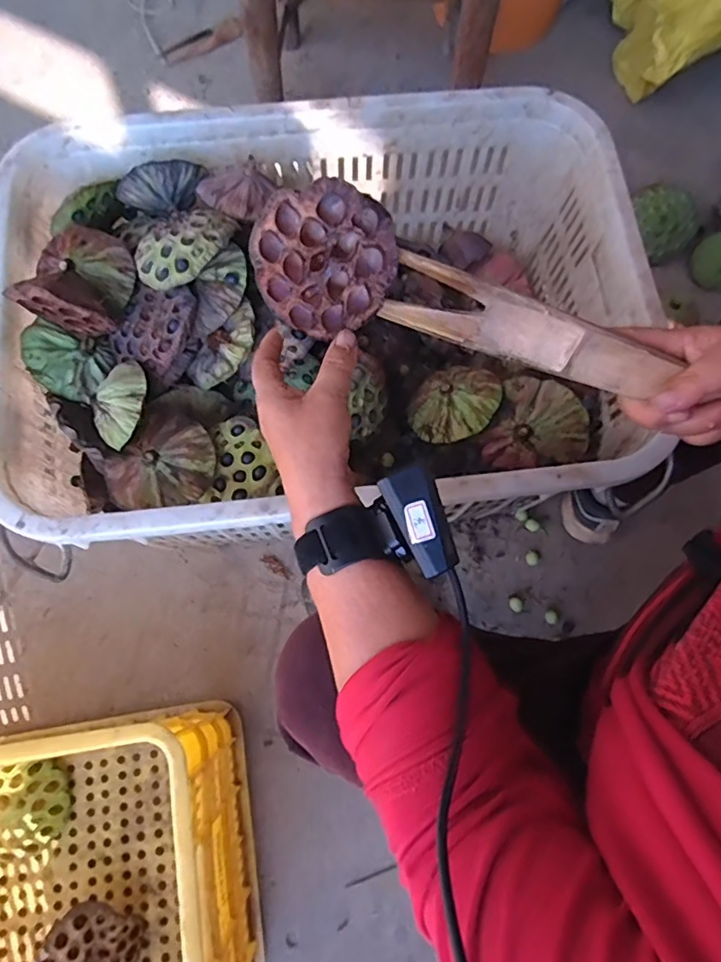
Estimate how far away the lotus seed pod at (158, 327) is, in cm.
62.2
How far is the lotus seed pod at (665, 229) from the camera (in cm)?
100.5
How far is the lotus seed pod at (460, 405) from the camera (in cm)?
71.7
